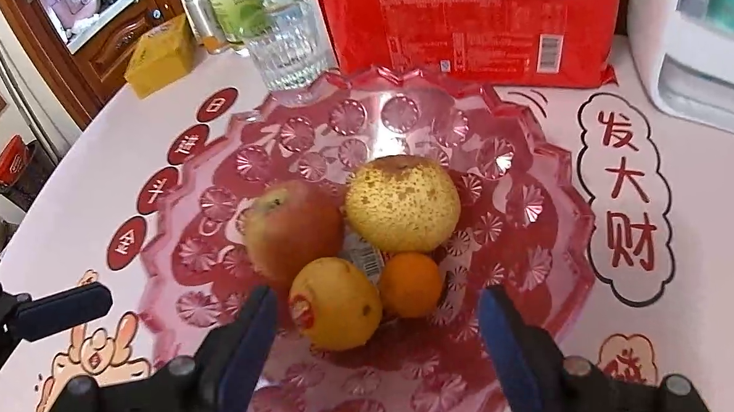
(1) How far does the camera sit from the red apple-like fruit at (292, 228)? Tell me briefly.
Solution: In camera coordinates, the red apple-like fruit at (292, 228) has a depth of 8.8 inches.
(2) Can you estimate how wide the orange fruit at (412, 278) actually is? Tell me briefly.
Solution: The width of the orange fruit at (412, 278) is 1.5 inches.
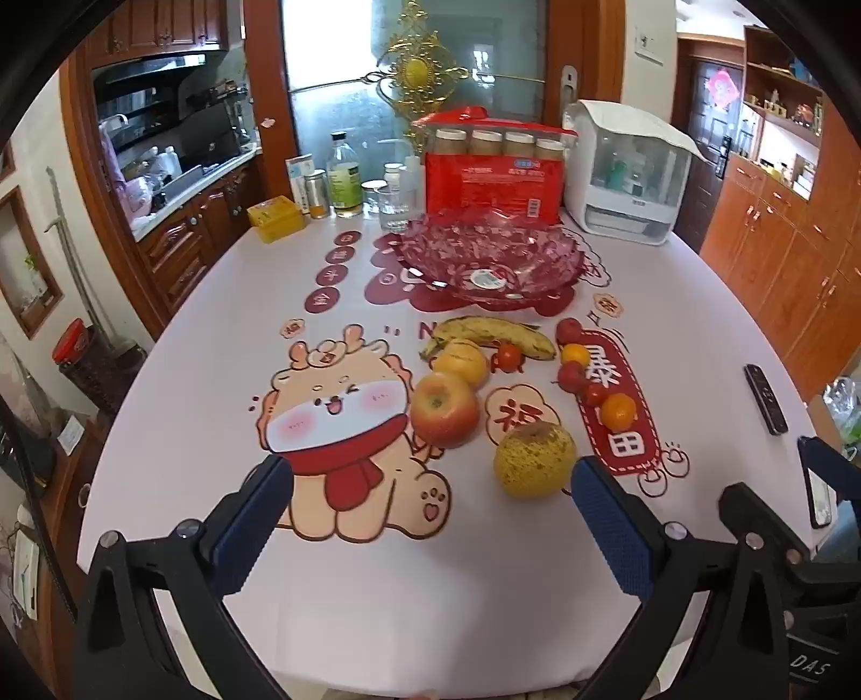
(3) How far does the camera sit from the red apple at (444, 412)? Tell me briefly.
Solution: In camera coordinates, the red apple at (444, 412) has a depth of 11.2 inches.
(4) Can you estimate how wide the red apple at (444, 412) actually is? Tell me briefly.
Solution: The width of the red apple at (444, 412) is 2.4 inches.
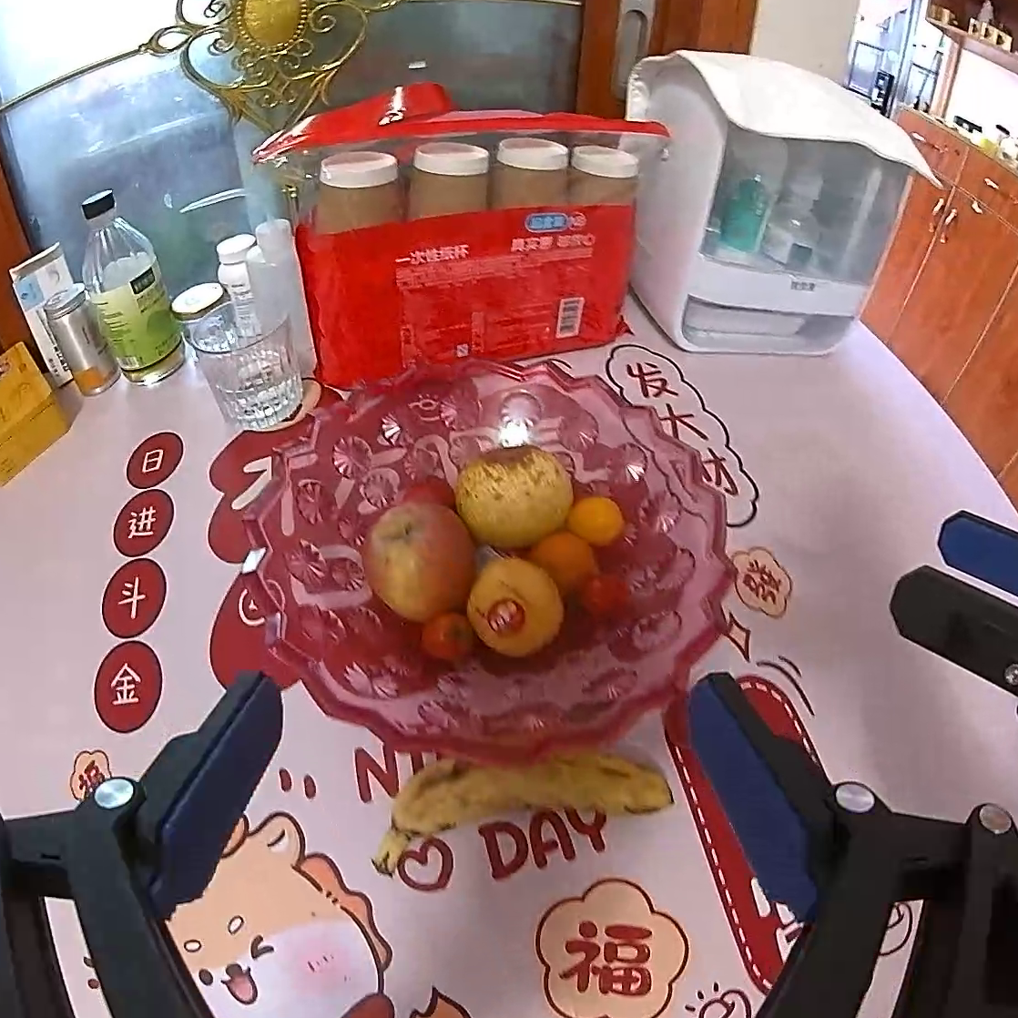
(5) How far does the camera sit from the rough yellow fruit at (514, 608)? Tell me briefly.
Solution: In camera coordinates, the rough yellow fruit at (514, 608) has a depth of 11.4 inches.
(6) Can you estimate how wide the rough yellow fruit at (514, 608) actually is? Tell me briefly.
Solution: The width of the rough yellow fruit at (514, 608) is 2.1 inches.
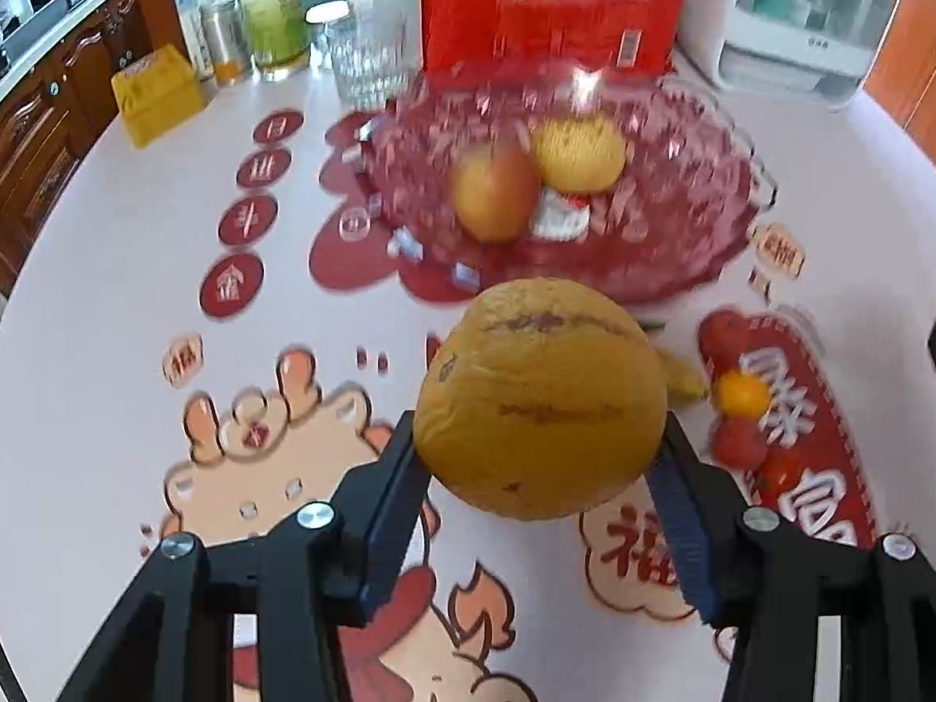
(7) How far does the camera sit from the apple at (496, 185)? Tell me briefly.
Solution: In camera coordinates, the apple at (496, 185) has a depth of 12.4 inches.
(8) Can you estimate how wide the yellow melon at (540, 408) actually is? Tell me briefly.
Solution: The width of the yellow melon at (540, 408) is 1.9 inches.
